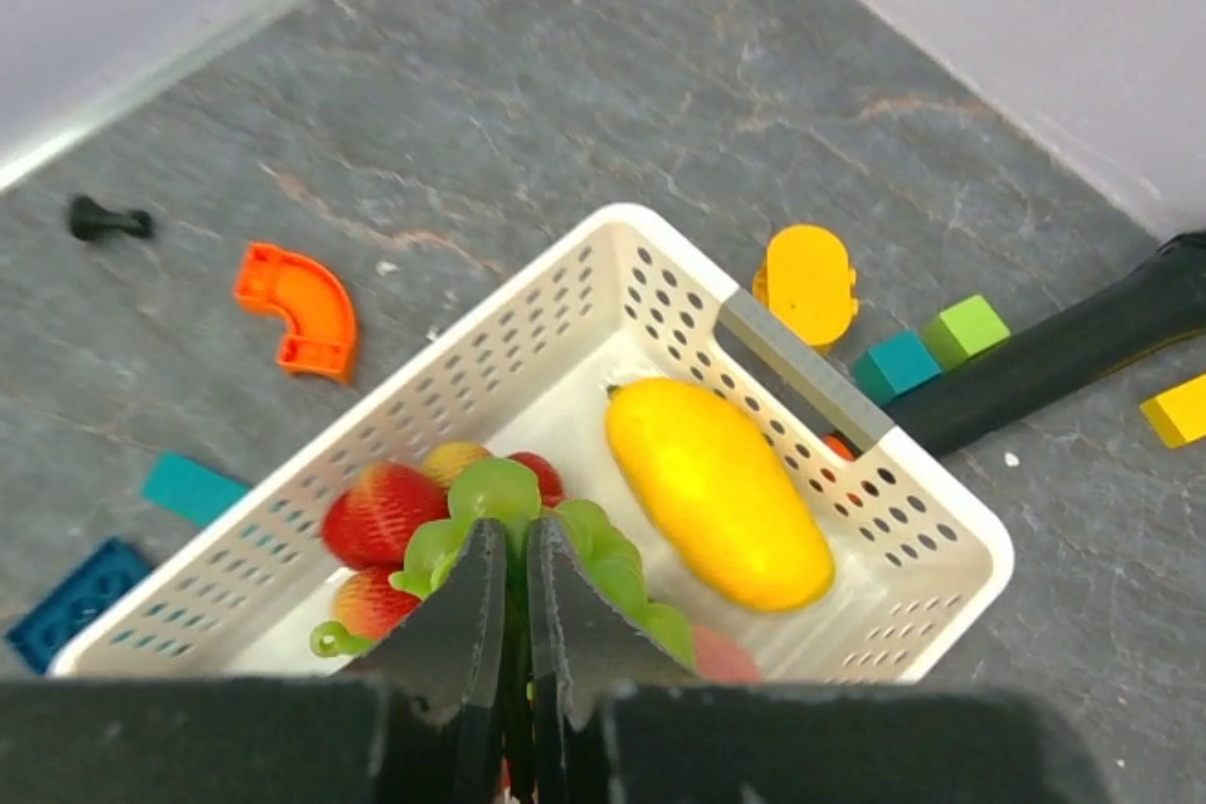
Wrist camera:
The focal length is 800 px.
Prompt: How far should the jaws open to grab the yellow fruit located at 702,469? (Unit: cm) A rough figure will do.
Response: Roughly 6 cm

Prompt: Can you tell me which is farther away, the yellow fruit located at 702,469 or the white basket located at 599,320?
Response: The white basket

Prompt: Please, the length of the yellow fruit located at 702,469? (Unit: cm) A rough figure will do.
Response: Roughly 11 cm

